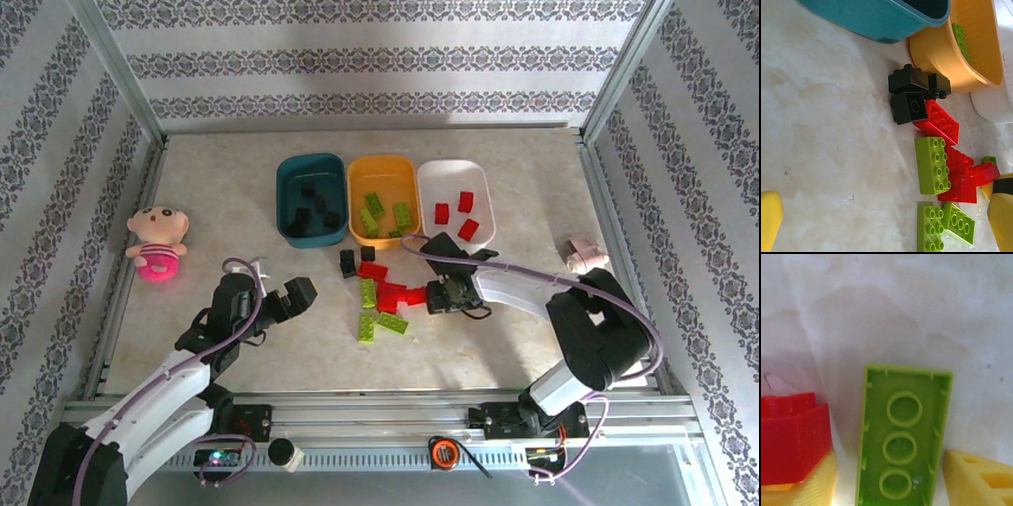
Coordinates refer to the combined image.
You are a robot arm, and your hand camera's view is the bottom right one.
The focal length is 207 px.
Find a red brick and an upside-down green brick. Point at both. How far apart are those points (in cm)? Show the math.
Red brick: pixel (771, 435), depth ≈ 5.7 cm
Upside-down green brick: pixel (902, 443), depth ≈ 8.8 cm
Difference in the image plane ≈ 4.0 cm
Depth difference = 8.8 − 5.7 = 3.1 cm
Distance = √(difference in the image plane² + depth difference²) = √(4.0² + 3.1²) = 5.1 cm
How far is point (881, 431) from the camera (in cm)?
8.8
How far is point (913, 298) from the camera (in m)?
0.080
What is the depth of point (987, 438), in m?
0.093
